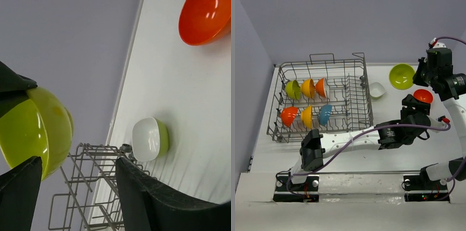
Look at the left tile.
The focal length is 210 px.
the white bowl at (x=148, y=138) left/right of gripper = Right
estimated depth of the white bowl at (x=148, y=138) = 53.1 cm
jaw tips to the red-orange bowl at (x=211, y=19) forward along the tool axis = 30.9 cm
